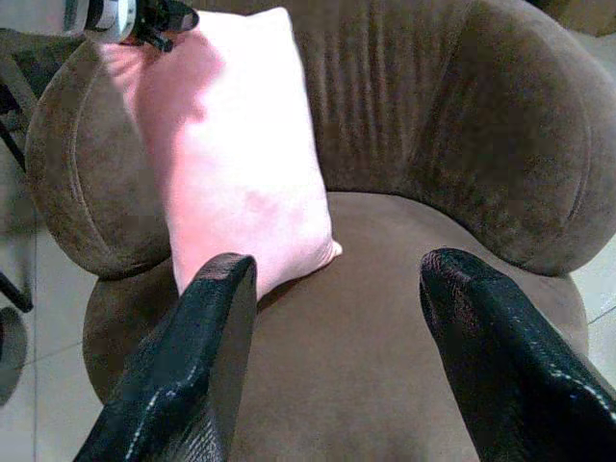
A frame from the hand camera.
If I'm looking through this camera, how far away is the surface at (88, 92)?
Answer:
That's 54.4 cm.
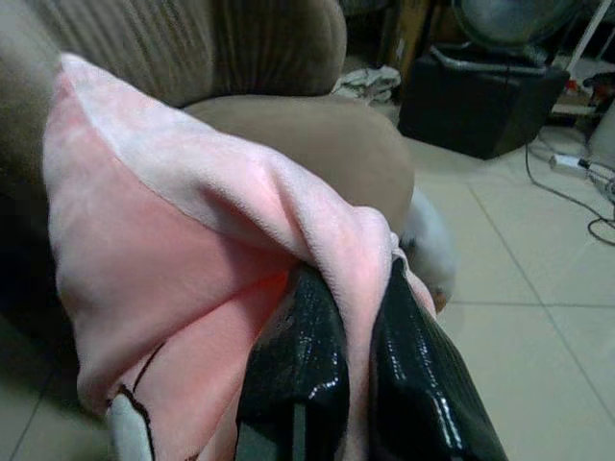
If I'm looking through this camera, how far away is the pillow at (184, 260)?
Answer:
That's 12.1 cm.
